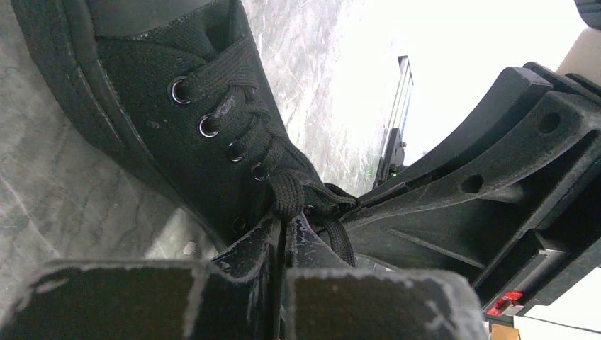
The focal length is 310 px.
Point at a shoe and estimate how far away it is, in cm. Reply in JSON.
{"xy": [149, 64], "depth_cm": 8.9}
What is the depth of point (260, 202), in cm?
13.1
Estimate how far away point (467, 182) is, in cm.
12.7
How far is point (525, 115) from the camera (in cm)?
12.3
